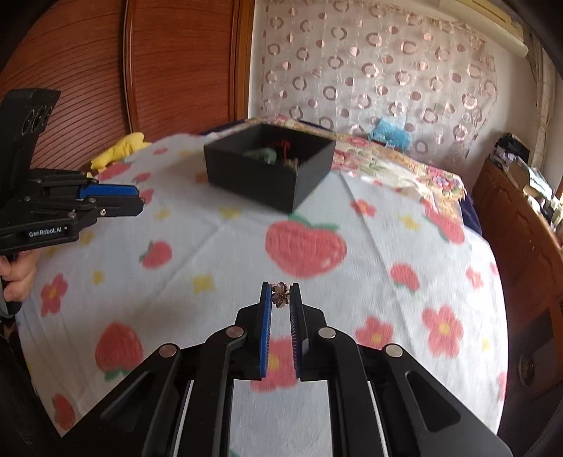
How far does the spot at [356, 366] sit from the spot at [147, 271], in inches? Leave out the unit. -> 7.2
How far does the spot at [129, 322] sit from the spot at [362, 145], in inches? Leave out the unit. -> 53.7
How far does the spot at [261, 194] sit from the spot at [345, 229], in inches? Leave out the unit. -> 3.9
